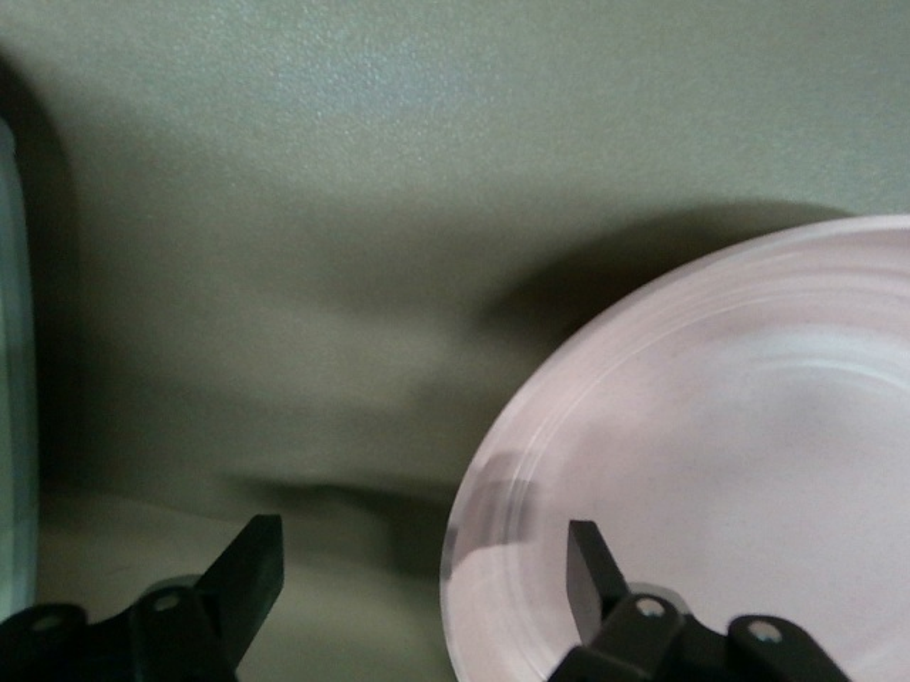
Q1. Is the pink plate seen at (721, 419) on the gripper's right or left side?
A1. Right

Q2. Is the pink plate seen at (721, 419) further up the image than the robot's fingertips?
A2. Yes

